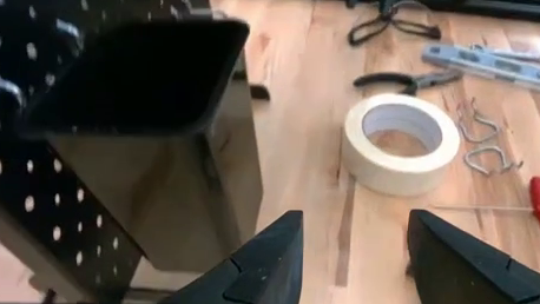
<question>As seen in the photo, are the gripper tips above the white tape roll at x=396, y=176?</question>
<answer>no</answer>
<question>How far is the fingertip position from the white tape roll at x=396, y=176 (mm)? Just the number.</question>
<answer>245</answer>
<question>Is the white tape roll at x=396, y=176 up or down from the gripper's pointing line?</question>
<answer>down</answer>
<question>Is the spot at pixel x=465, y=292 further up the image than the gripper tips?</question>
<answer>no</answer>
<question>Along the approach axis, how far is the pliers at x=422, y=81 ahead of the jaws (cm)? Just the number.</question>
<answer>41.1</answer>
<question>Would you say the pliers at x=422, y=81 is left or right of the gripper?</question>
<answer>right</answer>
